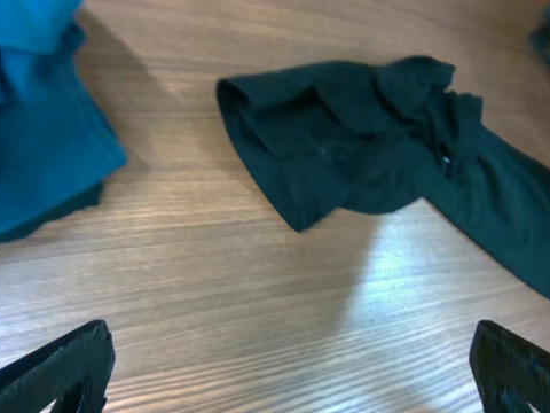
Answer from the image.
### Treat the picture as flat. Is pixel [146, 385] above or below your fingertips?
Pixel [146, 385] appears below the fingertips in the picture.

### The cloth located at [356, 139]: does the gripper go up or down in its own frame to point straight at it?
In gripper coordinates, pointing straight at the cloth located at [356, 139] requires the gripper to move down.

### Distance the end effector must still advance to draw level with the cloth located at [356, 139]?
In the gripper's forward direction, the gap from the tips to the cloth located at [356, 139] measures 0.352 m.

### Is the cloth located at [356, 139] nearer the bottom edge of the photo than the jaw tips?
No.

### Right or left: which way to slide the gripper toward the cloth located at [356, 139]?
The lateral correction needed for the cloth located at [356, 139] is to the right.

